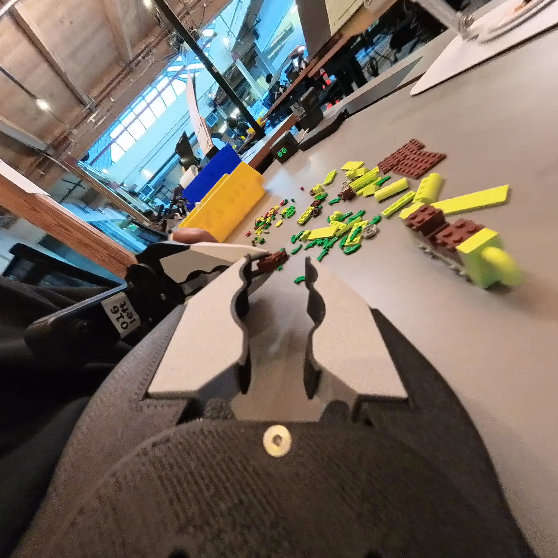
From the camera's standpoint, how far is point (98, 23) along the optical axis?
3.611 metres

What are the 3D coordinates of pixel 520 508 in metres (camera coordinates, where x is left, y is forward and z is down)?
(-0.085, 0.083, 0.081)

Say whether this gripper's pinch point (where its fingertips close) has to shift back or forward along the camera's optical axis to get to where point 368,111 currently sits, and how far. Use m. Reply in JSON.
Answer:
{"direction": "forward", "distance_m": 0.337}

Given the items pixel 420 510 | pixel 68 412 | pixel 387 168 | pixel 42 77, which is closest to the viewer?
pixel 420 510

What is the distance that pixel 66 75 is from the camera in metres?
3.566

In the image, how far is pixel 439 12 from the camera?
12.70 inches

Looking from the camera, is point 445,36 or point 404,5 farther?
point 404,5

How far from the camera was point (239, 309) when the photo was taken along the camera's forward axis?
10.4cm

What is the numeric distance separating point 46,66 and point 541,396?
5.815 m

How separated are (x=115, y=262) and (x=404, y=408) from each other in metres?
2.159

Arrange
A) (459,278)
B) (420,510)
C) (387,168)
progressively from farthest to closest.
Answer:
(387,168) → (459,278) → (420,510)

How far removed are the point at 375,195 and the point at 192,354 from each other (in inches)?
9.95

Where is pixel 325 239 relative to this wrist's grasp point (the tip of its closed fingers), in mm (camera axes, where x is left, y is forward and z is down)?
(-56, 130, -33)

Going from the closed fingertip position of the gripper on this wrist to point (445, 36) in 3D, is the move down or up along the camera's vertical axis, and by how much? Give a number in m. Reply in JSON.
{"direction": "up", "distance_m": 0.446}

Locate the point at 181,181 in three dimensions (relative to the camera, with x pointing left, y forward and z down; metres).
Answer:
(0.986, 2.368, -0.986)

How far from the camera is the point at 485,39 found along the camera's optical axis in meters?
0.306

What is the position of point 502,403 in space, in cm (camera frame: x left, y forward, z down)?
(-9.7, 10.1, 5.4)

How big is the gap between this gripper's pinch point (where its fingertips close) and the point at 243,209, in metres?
0.537

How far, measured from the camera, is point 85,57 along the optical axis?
388.5 centimetres

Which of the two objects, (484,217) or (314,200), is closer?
(484,217)

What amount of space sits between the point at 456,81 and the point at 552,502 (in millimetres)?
432

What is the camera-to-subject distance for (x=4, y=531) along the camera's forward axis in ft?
0.440

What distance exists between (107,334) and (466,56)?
21.87 inches

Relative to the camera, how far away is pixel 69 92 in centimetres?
412.1

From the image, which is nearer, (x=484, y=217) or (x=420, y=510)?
(x=420, y=510)

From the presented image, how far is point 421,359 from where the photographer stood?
0.072 m

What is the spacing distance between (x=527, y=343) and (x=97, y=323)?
0.280 metres
